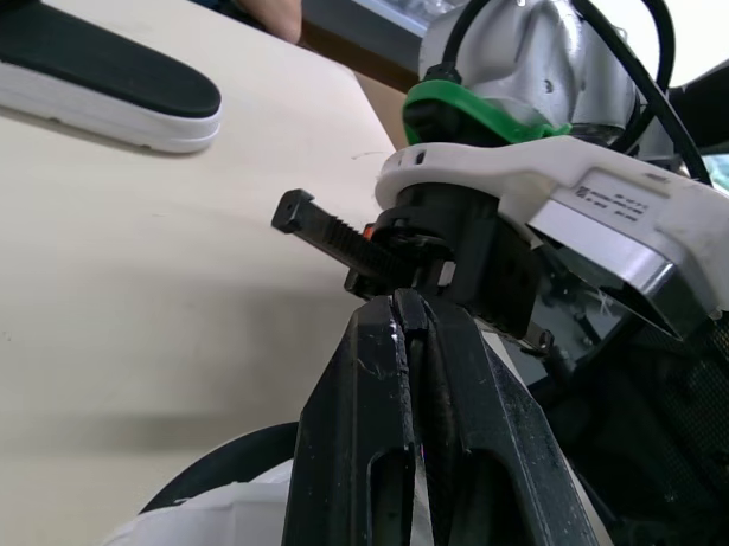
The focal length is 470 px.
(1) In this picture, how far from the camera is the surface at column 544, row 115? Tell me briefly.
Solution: Looks like 0.164 m.
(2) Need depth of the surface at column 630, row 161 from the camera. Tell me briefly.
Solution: Somewhere near 0.112 m.
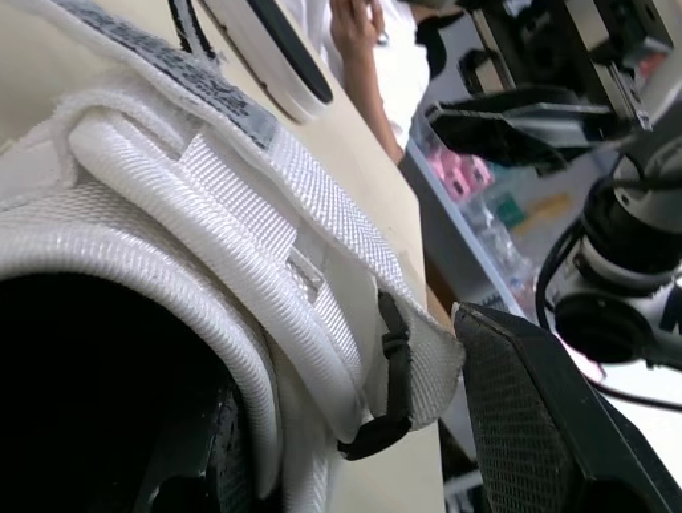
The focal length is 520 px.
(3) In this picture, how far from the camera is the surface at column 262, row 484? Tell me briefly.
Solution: Looks like 0.075 m.
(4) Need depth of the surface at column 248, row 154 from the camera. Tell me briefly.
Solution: Somewhere near 0.078 m.
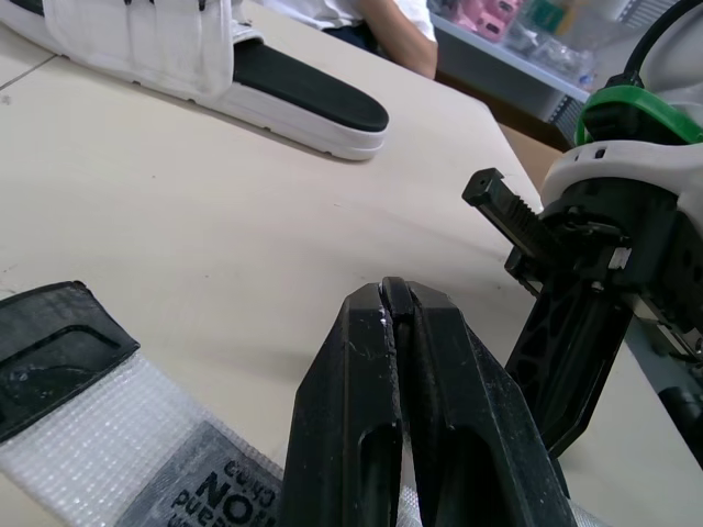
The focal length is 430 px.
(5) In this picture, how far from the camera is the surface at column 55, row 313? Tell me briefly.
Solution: Looks like 0.084 m.
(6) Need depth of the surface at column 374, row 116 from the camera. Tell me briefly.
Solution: Somewhere near 0.325 m.
